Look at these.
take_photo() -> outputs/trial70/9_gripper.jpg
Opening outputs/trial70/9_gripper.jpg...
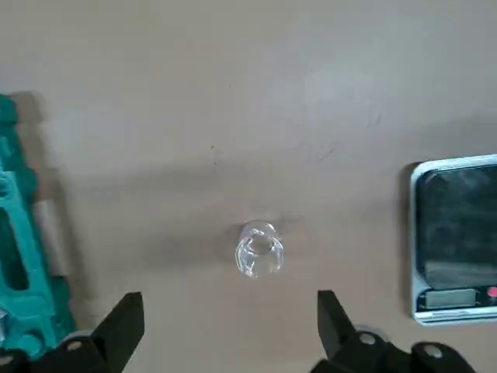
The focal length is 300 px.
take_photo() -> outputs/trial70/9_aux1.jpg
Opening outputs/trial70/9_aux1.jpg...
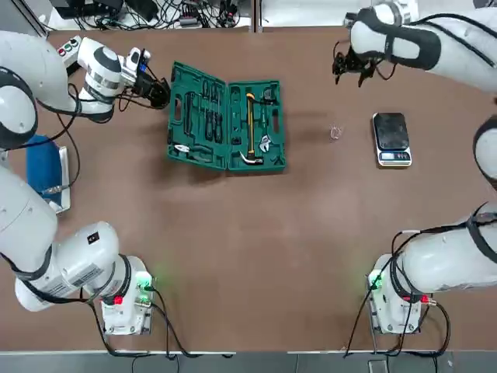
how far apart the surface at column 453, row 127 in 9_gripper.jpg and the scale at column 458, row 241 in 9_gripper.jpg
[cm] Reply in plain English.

It's about 12.9 centimeters.

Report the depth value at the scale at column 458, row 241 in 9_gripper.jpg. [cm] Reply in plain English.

Somewhere near 33.7 centimeters.

